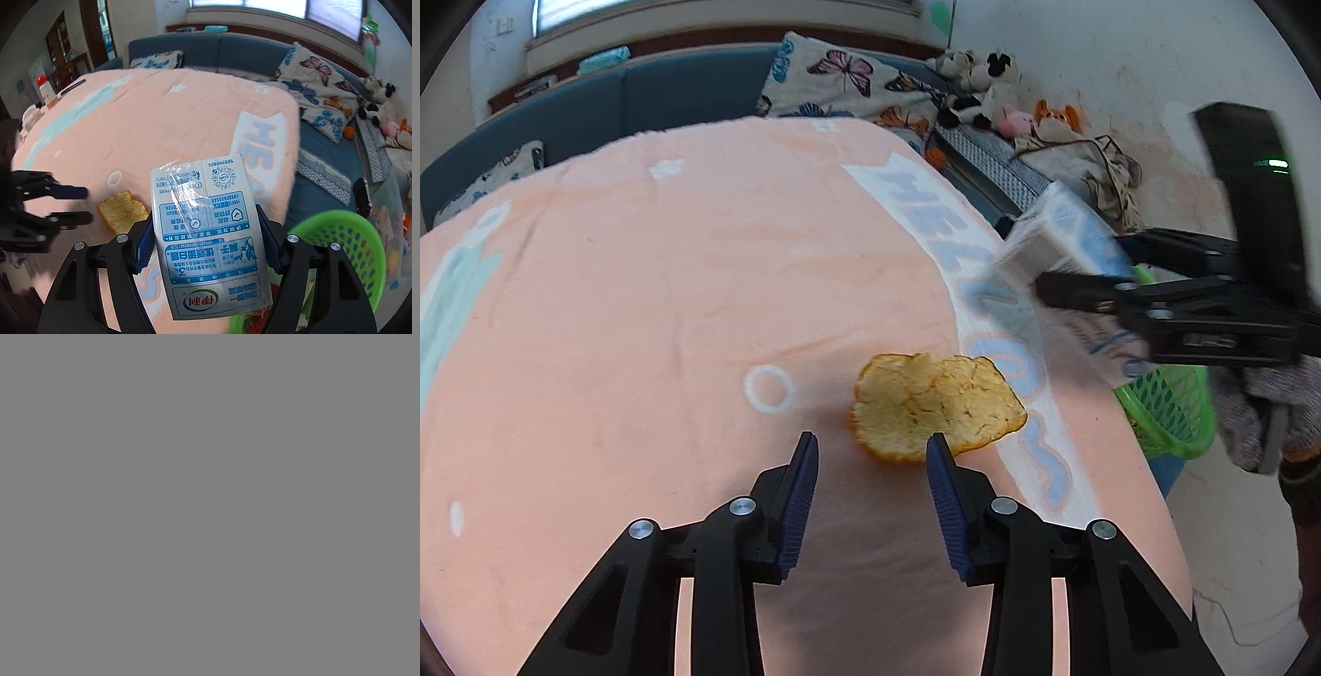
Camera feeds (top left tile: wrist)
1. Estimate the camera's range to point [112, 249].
0.06 meters.
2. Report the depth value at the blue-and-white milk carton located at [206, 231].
0.08 meters.
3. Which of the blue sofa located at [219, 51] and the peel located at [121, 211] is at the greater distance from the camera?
The blue sofa.
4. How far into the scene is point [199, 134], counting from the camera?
0.26 meters.
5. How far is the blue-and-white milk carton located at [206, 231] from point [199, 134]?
0.20 meters.
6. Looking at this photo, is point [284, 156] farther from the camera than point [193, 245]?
Yes.
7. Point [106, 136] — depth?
0.27 meters.
